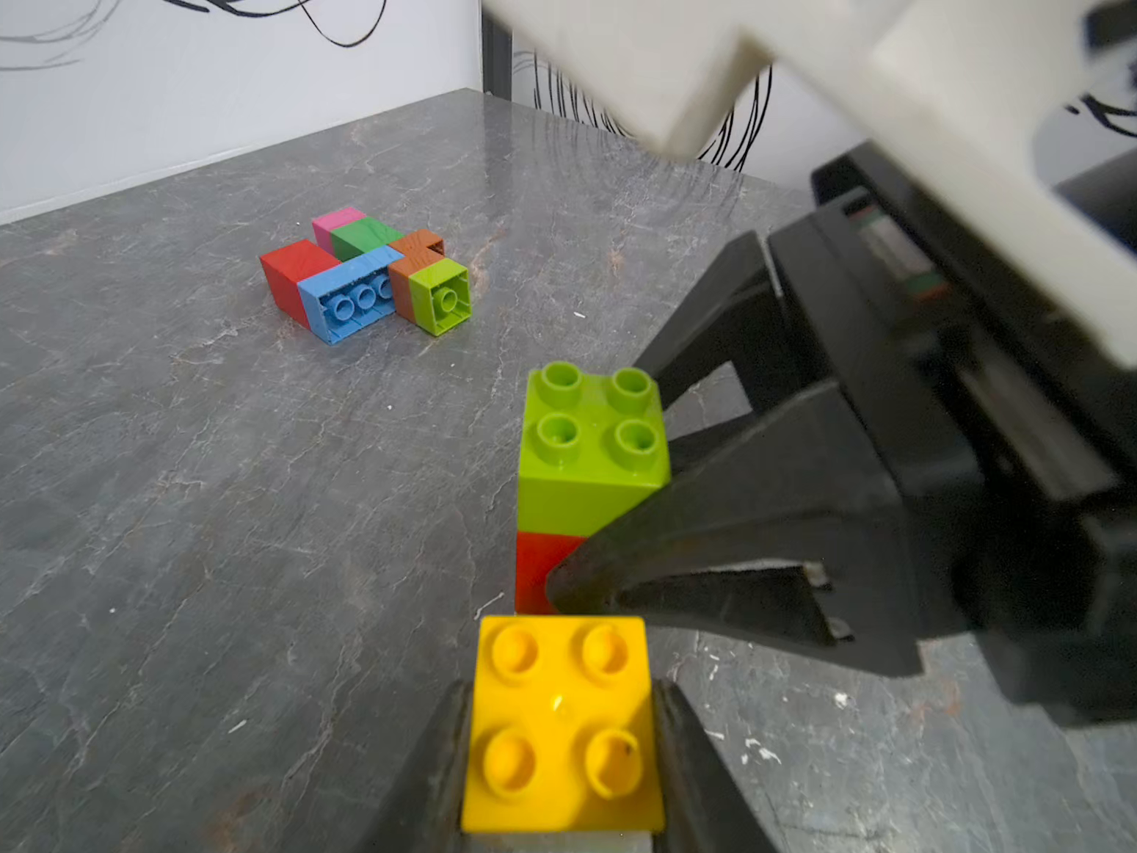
To bring the pink brick at <349, 215> to the horizontal middle of the image, push it to the right.
To place the pink brick at <349, 215> at the lime square brick at <593, 454>, the robot would have to move it horizontally to the right in the image.
The pink brick at <349, 215>, when compared with the yellow square brick at <564, 772> in the photo, sits on the left.
